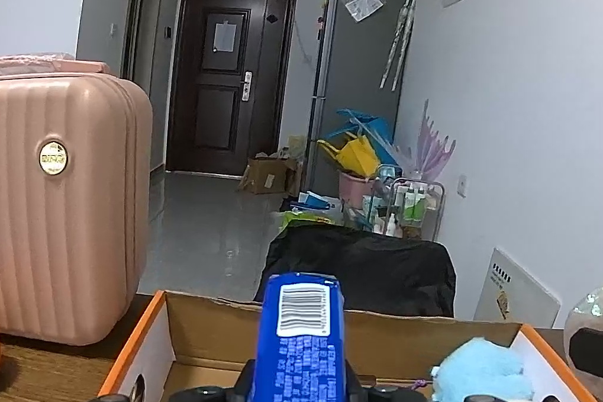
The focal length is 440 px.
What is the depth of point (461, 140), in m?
1.755
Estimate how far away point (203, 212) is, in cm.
343.9
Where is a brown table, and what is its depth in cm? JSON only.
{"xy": [5, 398], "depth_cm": 28.5}
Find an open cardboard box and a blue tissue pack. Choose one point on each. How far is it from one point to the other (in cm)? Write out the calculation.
Open cardboard box: at (206, 321), depth ≈ 35.9 cm
Blue tissue pack: at (298, 380), depth ≈ 11.1 cm
Offset across the image ≈ 7.8 cm
Depth offset = 35.9 - 11.1 = 24.8 cm
Total distance = sqrt(offset across the image^2 + depth offset^2) = sqrt(7.8^2 + 24.8^2) = 26.0 cm
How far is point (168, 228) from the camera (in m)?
3.026
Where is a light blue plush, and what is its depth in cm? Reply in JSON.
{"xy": [481, 372], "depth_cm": 33.0}
